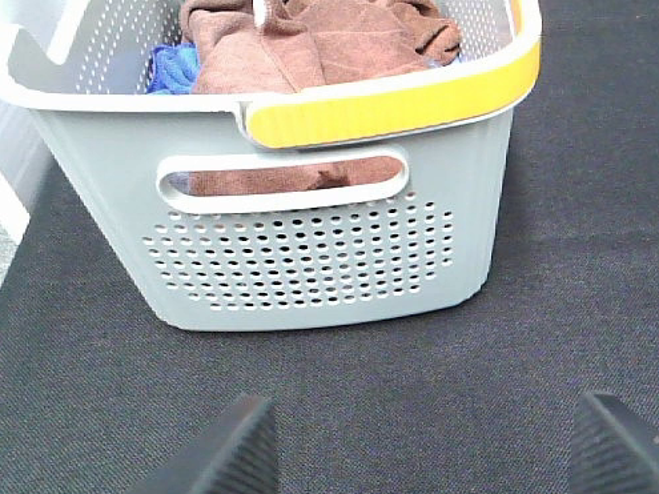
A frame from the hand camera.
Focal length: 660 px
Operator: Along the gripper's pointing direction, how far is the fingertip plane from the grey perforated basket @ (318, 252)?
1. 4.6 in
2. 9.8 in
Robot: 2.
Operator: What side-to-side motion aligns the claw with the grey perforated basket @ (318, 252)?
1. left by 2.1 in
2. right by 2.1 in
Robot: 1.
